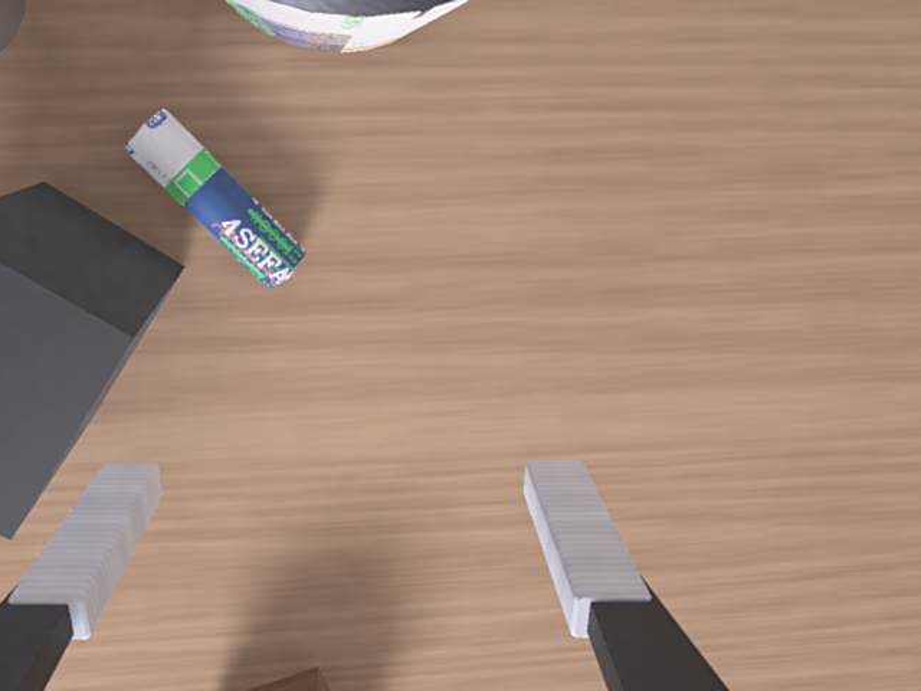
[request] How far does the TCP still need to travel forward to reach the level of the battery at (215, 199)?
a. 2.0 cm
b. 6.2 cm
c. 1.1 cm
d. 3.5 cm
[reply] b.
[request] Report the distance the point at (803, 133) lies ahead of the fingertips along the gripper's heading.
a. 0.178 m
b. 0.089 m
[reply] b.
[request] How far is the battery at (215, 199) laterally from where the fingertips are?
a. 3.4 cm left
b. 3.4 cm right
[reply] a.
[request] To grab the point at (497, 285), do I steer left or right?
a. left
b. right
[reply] b.
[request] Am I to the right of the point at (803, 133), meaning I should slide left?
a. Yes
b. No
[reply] b.
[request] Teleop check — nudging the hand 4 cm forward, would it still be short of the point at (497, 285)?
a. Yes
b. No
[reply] a.
